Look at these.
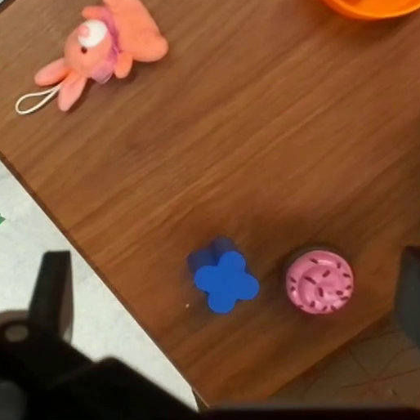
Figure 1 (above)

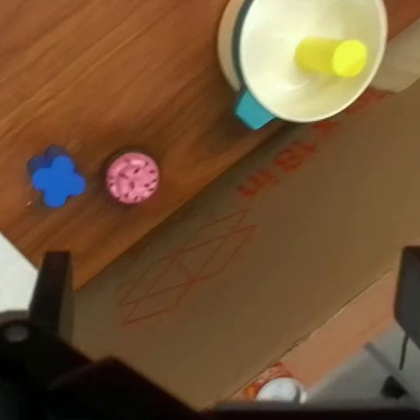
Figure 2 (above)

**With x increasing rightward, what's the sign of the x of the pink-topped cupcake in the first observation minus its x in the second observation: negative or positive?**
positive

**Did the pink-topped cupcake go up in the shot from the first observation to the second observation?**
yes

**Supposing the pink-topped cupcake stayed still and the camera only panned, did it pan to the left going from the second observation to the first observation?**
yes

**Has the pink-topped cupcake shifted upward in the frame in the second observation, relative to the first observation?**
yes

